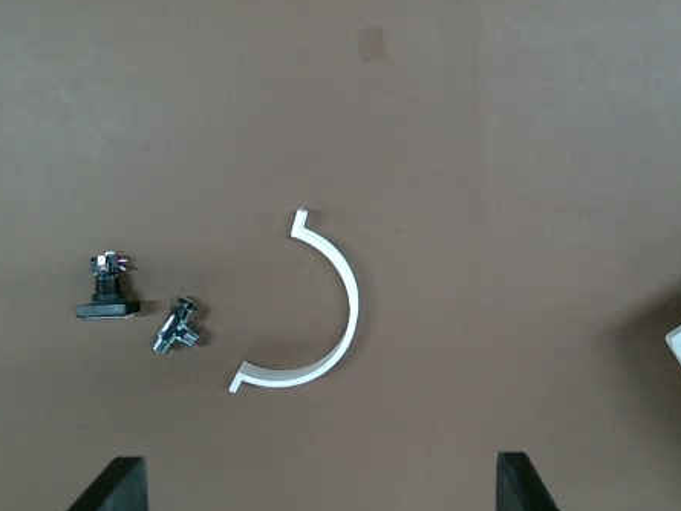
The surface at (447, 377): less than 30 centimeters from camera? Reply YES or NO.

NO

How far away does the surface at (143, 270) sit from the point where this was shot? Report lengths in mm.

It's roughly 601 millimeters from the lens.

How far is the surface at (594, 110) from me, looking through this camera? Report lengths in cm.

54.0 centimeters or so.

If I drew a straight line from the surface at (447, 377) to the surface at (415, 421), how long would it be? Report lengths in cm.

~5.8 centimeters

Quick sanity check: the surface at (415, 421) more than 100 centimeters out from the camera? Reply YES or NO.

NO

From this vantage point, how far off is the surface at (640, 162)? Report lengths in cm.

It's roughly 54.5 centimeters from the lens.

